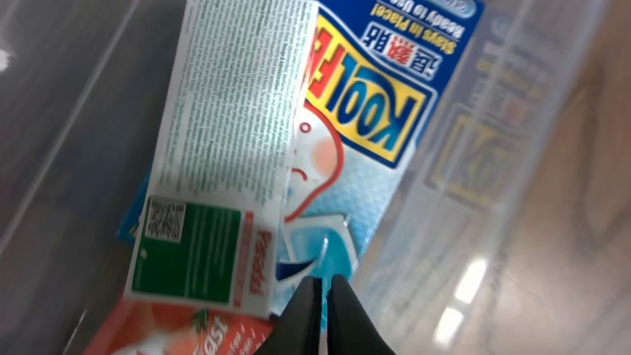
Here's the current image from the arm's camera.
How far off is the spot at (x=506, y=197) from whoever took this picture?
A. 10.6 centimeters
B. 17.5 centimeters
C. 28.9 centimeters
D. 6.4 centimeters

B

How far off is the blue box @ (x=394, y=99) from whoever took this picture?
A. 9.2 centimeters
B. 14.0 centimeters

B

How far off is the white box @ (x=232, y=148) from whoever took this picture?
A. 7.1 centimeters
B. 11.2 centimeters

B

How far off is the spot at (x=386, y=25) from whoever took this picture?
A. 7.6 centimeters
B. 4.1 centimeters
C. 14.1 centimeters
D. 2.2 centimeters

C

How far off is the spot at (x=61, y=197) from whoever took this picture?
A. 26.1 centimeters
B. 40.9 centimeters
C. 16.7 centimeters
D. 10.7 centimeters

C

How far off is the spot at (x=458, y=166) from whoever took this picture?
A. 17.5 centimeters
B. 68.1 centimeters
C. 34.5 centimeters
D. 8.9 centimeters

A

